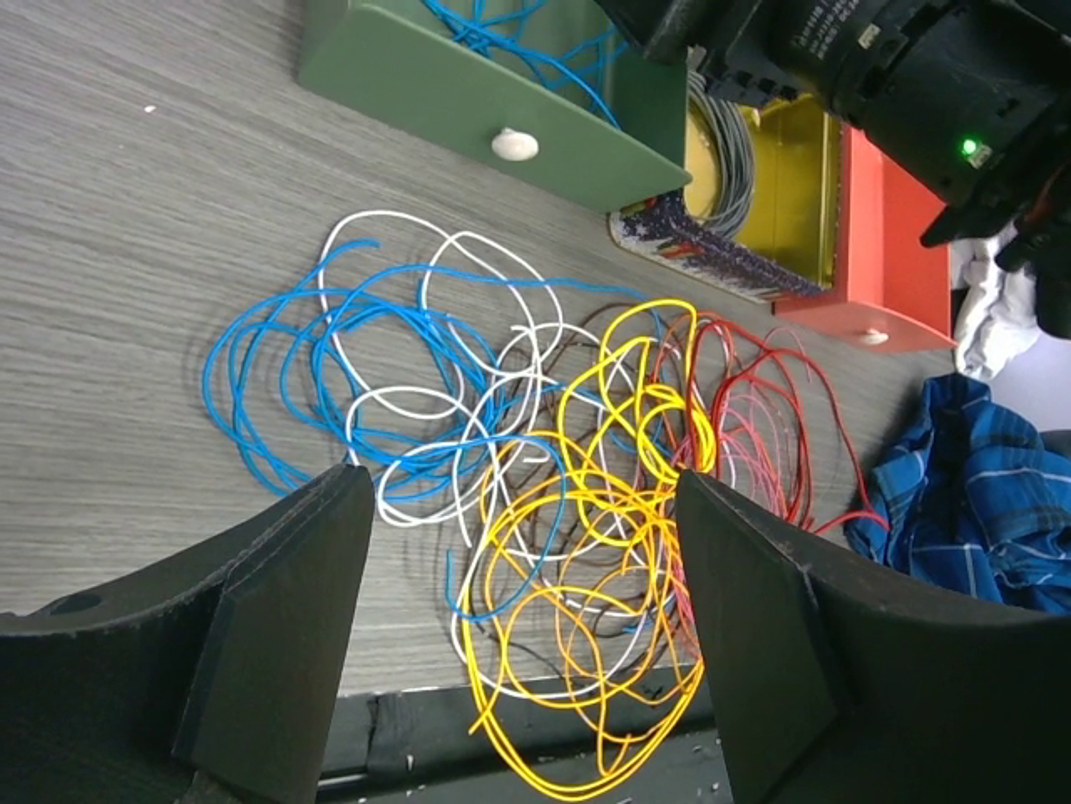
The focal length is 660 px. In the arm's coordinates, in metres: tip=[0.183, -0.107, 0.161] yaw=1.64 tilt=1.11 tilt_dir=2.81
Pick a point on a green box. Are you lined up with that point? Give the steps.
Green box: pixel (380, 57)
Spot straight below the gripper: (293, 477)
Gap right in the picture ~ 0.011 m
Gap up in the picture ~ 0.160 m
Picture right, in the arm's axes = (cos(yaw), sin(yaw)) = (cos(1.64), sin(1.64)) = (-0.069, 0.998)
Picture up, in the arm's axes = (-sin(yaw), cos(yaw)) = (-0.998, -0.069)
Move = gap right * picture right + gap up * picture up = 0.011 * (-0.069, 0.998) + 0.160 * (-0.998, -0.069) = (-0.160, 0.000) m
Goal = tip + move = (0.183, -0.107) + (-0.160, 0.000) = (0.023, -0.107) m
Distance to move = sqrt((-0.160)**2 + 0.000**2) = 0.160 m
Lined up (within 0.02 m)? 0.160 >= 0.02, so no
